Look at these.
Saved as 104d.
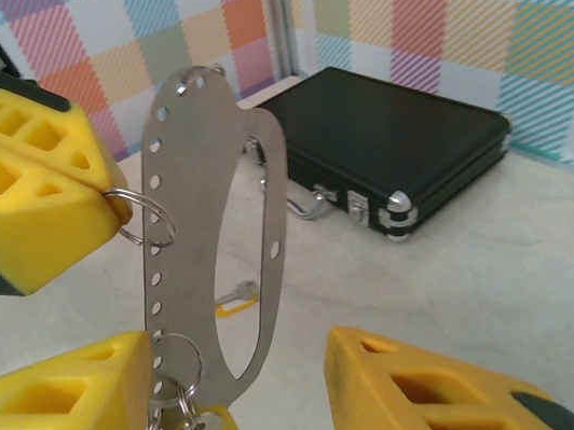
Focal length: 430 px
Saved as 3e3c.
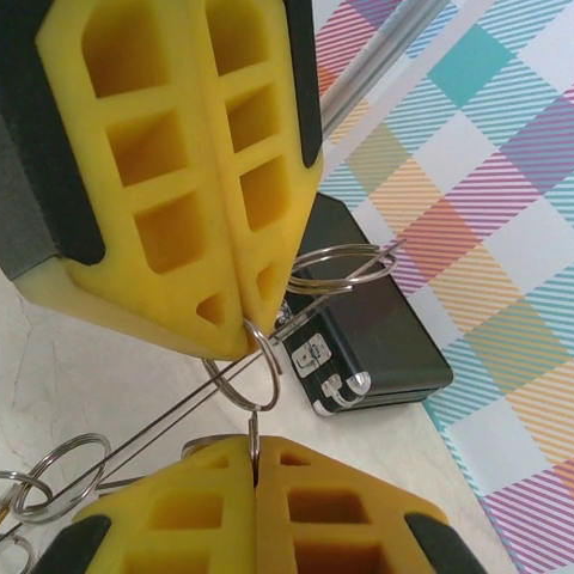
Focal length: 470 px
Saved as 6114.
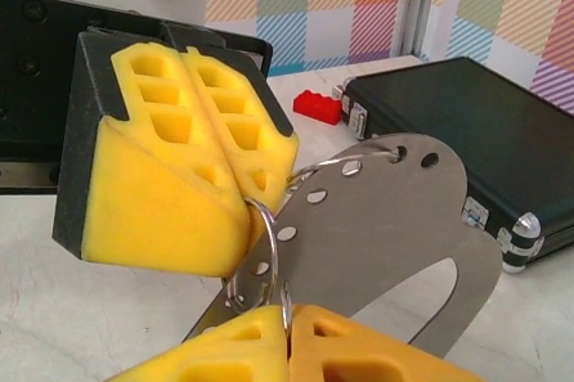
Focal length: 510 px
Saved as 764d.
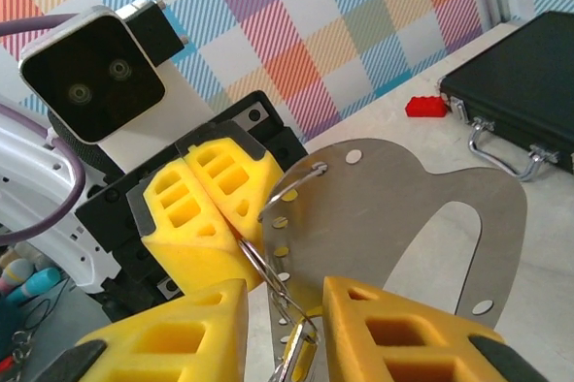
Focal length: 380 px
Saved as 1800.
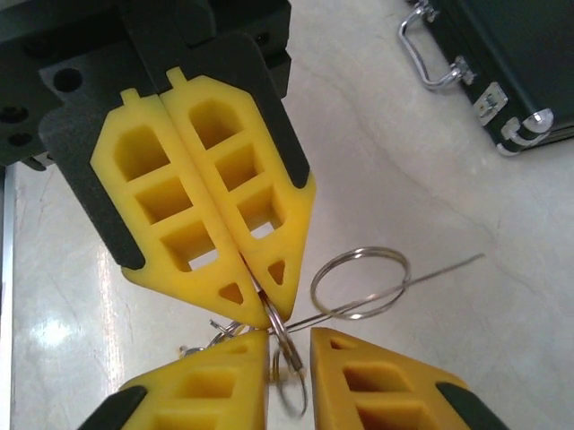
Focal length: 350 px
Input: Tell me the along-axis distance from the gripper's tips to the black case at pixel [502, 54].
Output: 12.1 inches
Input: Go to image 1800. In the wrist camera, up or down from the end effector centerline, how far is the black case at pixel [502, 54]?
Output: 2.5 inches up
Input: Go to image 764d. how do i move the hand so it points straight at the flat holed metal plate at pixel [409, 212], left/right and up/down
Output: 1.4 inches right / 0.4 inches up
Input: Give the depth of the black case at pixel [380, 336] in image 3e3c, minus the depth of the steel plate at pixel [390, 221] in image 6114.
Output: 14.5 inches
